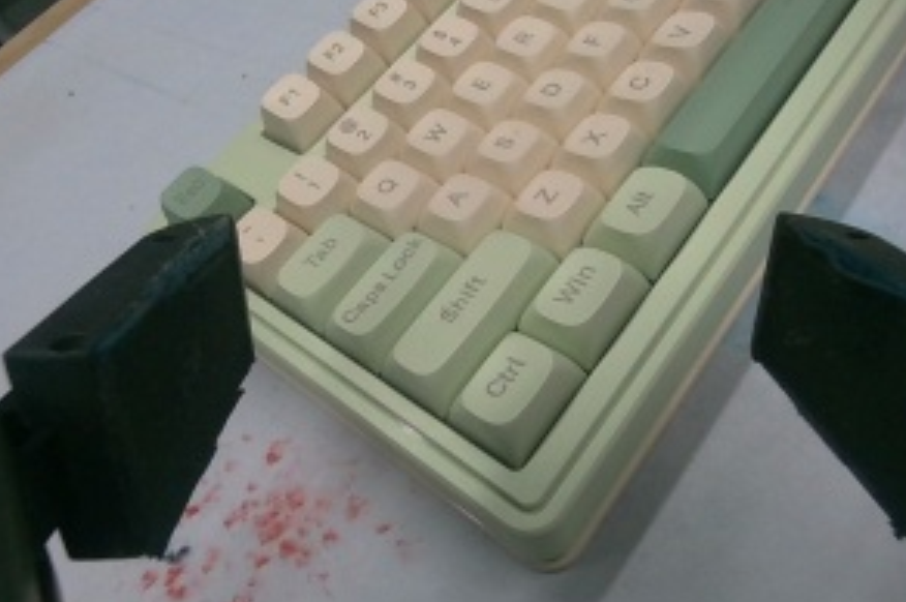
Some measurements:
Prompt: Width of the Ctrl key at pixel (510, 401) greater than 4cm? Write 1 for yes and 0 for no.
Response: 0

Prompt: Depth-wise, which is further back, the keyboard or the Ctrl key at pixel (510, 401)?
Response: The keyboard.

Prompt: Compute the norm of the vector from the Ctrl key at pixel (510, 401) to the green space bar at pixel (708, 134). Report lengths in cm. Roughly is fine.
Response: 7cm.

